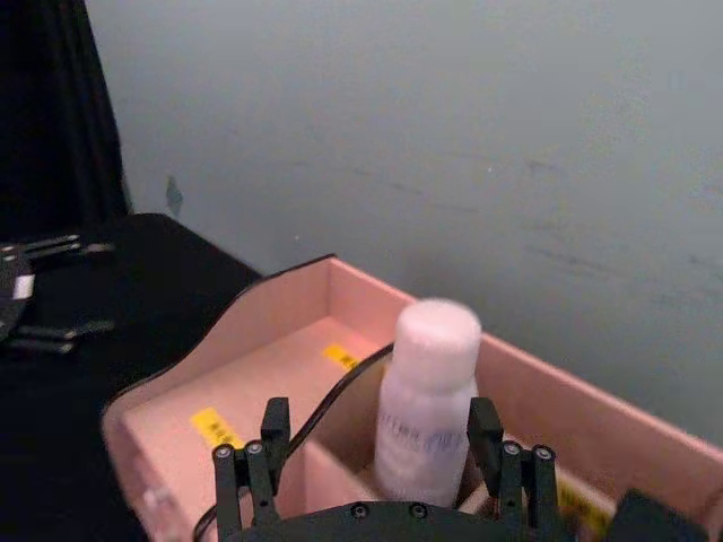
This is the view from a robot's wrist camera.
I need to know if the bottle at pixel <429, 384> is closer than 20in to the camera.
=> yes
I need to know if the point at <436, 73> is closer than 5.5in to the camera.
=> no
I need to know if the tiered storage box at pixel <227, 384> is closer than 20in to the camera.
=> yes
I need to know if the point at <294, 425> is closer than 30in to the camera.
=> yes
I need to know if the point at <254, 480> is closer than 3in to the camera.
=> no
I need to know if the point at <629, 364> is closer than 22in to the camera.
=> yes
